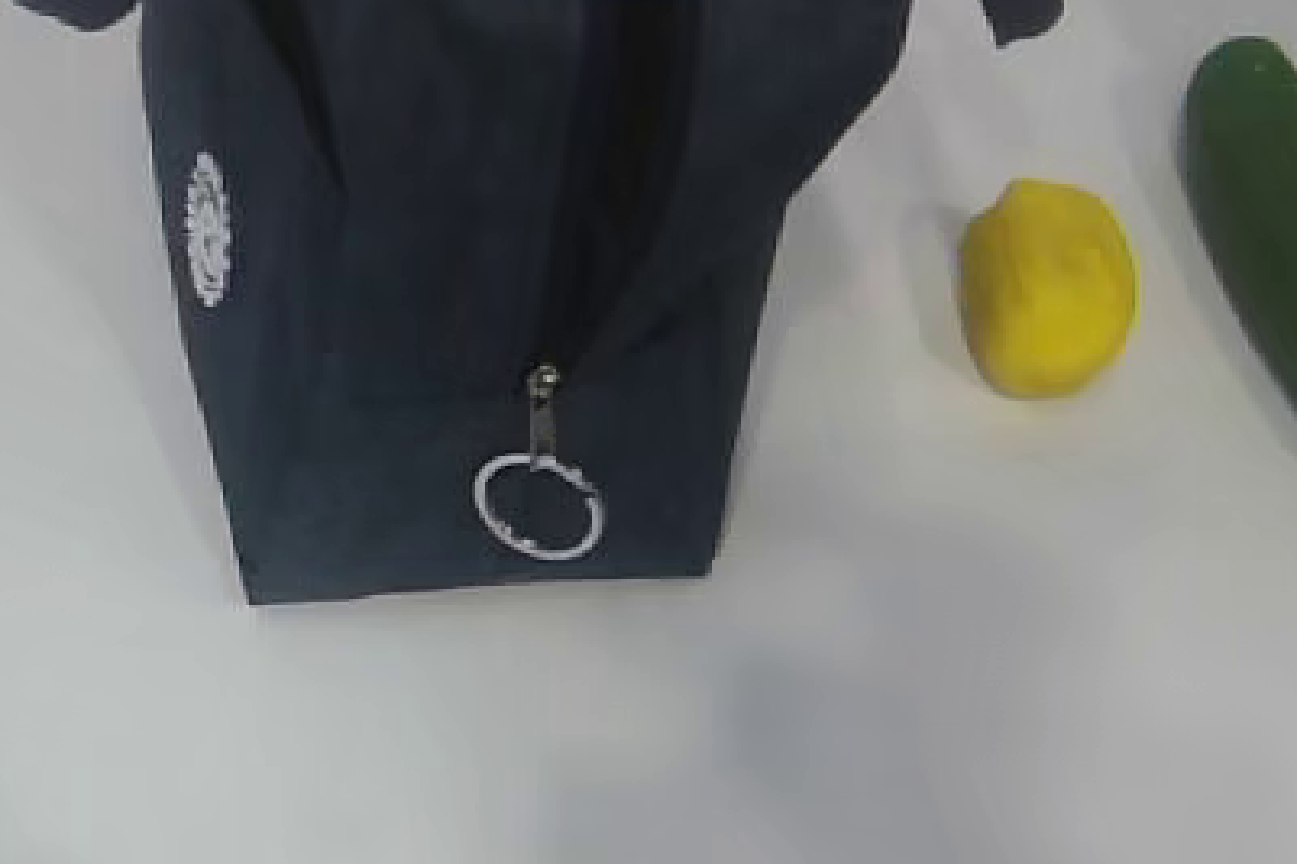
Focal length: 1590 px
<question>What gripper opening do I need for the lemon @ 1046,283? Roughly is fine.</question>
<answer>5 centimetres</answer>
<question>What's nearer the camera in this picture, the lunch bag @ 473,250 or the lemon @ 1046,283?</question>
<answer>the lunch bag</answer>
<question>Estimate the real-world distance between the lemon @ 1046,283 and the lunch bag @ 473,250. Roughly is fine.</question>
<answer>21 centimetres</answer>
